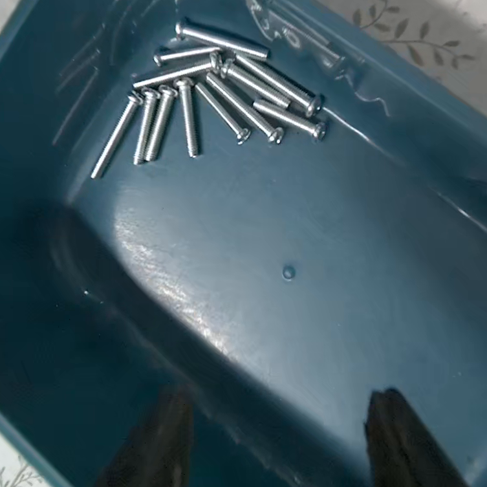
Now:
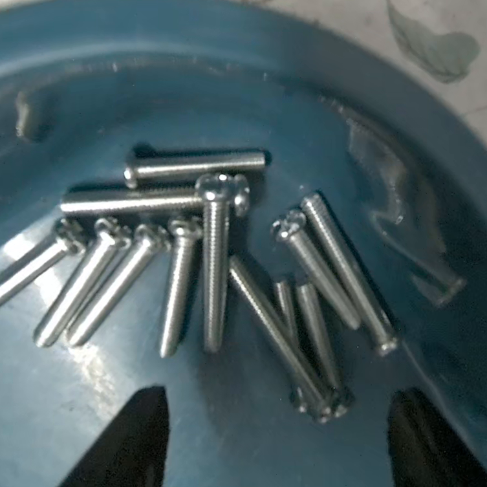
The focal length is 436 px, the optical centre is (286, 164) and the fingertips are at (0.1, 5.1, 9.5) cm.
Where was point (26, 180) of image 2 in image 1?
[111, 84]
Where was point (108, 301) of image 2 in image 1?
[160, 131]
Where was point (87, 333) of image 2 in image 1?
[156, 151]
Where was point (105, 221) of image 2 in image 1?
[151, 87]
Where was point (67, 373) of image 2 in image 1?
[154, 178]
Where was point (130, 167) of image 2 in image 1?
[157, 57]
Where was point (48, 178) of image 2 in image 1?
[122, 76]
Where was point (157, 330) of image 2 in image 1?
[185, 143]
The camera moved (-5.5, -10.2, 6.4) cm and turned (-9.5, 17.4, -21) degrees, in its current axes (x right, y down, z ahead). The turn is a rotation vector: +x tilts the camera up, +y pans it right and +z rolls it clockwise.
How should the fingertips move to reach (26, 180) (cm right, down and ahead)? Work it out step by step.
In image 1: (111, 84)
Lens distortion: small
Without the rotation = (111, 84) rotated by (9.5, -17.4, 21) degrees = (-16, -118)
Parallax in y = -118 - 180 = -298 px
Pixels from centre = -118 - 164 = -282 px
Depth = (focal length · move down - pixels from centre · move ahead) / parallax = (436 · (-10.2) - (-282) · 6.4) / (-298) = (-4447.2 - (-1804.8)) / (-298) = -2642.4 / (-298) = 8.9 cm
Right of the camera = (x - centre x) · depth / focal length = (26 - 286) · 8.9 / 436 = -5.3 cm
Down from the camera = (y - centre y) · depth / focal length = (180 - 164) · 8.9 / 436 = 0.3 cm
Offset = (right, down, depth) - fingertips = (-5.3, 0.3, 8.9) - (0.1, 5.1, 9.5) = (-5.4, -4.8, -0.6) cm
Is that point where the fingertips would close? no
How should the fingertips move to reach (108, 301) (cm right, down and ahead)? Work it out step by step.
In image 1: (160, 131)
Lens distortion: small
Without the rotation = (160, 131) rotated by (9.5, -17.4, 21) degrees = (32, -32)
Parallax in y = -32 - 301 = -333 px
Pixels from centre = -32 - 164 = -196 px
Depth = (focal length · move down - pixels from centre · move ahead) / parallax = (436 · (-10.2) - (-196) · 6.4) / (-333) = (-4447.2 - (-1254.4)) / (-333) = -3192.8 / (-333) = 9.6 cm
Right of the camera ≈ -3.9 cm
Down from the camera ≈ 2.8 cm
Offset = (right, down, depth) - fingertips = (-3.9, 2.8, 9.6) - (0.1, 5.1, 9.5) = (-4.0, -2.3, 0.1) cm
Is that point where the fingertips would close? no
